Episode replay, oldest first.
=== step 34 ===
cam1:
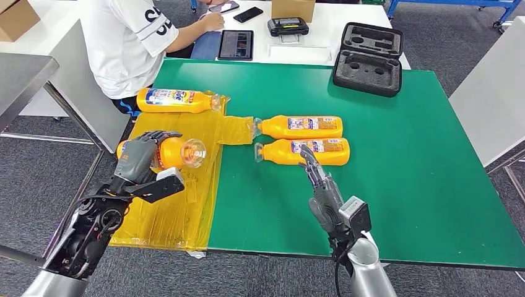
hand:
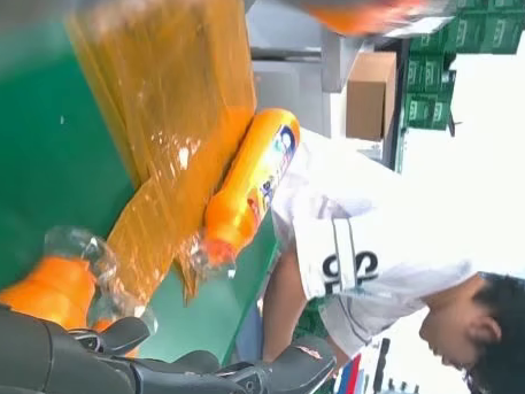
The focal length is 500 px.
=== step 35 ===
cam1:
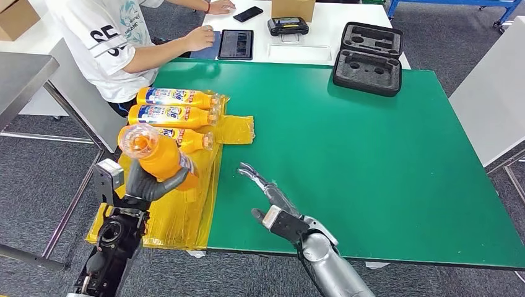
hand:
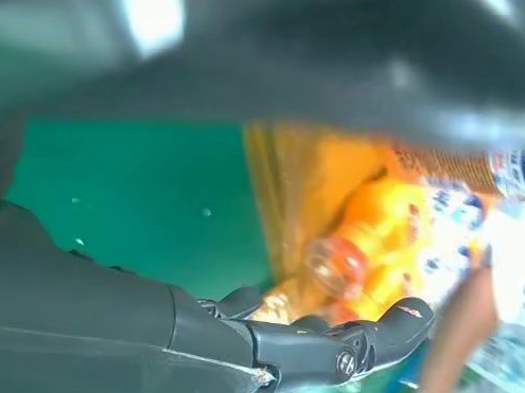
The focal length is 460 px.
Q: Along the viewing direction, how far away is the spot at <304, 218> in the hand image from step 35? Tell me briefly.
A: Estimated at 44.2 cm.
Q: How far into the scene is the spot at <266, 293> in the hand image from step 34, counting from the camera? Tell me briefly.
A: I'd say 101.2 cm.
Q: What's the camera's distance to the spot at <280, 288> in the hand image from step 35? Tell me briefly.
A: Roughly 46.4 cm.
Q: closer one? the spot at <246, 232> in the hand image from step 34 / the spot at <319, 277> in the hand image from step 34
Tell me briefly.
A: The spot at <246, 232> in the hand image from step 34 is the nearer one.
